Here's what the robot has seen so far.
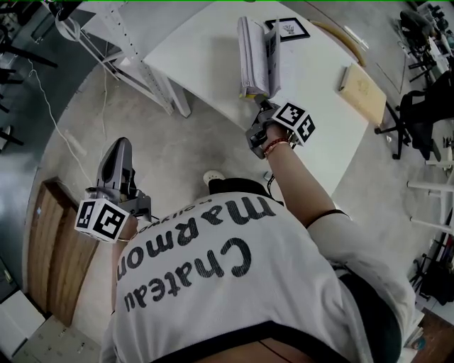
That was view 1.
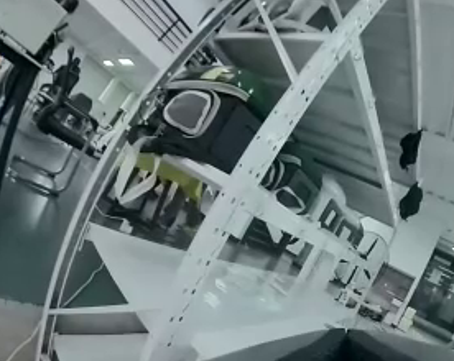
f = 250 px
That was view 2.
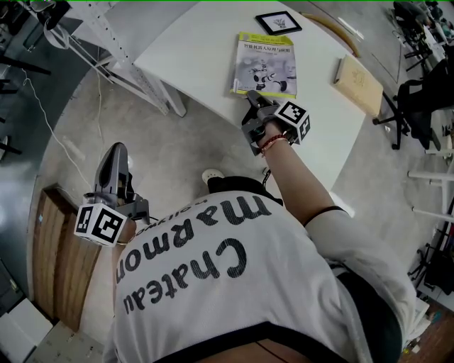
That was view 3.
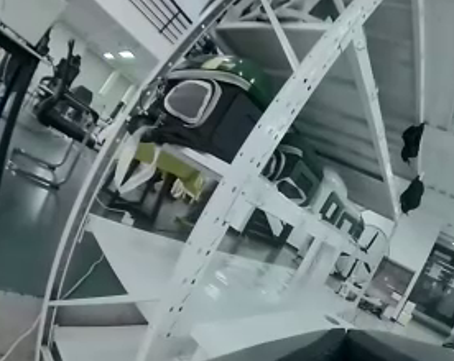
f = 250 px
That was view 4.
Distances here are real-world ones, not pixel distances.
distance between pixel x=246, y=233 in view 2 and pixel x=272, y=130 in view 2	155.6 inches
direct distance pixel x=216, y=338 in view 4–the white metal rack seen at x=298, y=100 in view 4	17.7 inches
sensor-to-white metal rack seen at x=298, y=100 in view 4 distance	17.9 inches
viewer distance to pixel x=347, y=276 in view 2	103.3 inches
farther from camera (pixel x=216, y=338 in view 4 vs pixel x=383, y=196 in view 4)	Pixel x=383, y=196 in view 4
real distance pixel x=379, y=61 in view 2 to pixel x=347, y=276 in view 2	100.2 inches
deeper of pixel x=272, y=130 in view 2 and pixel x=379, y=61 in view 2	Pixel x=379, y=61 in view 2
